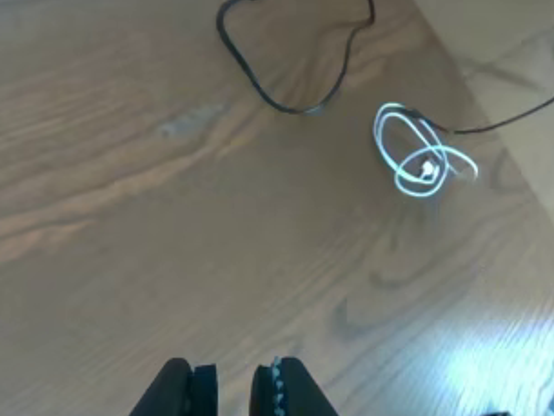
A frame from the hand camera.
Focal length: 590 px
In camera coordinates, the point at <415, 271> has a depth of 67.6 centimeters.
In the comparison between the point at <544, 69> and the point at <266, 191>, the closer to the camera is the point at <266, 191>.
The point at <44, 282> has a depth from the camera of 41.6 centimeters.
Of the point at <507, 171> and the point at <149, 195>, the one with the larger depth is the point at <507, 171>.
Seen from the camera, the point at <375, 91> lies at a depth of 75.2 centimeters.
